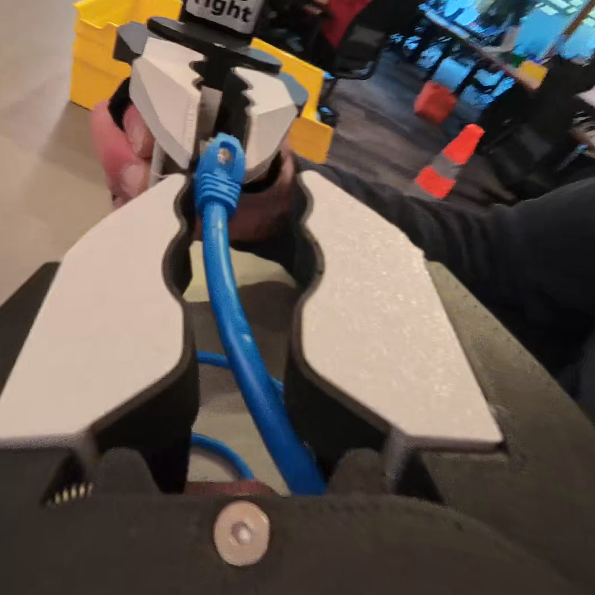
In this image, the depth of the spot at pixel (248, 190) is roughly 27 centimeters.
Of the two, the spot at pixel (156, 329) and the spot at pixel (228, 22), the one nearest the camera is the spot at pixel (156, 329).
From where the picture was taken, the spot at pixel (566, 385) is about 35 centimeters away.
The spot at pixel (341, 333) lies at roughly 8 centimeters from the camera.
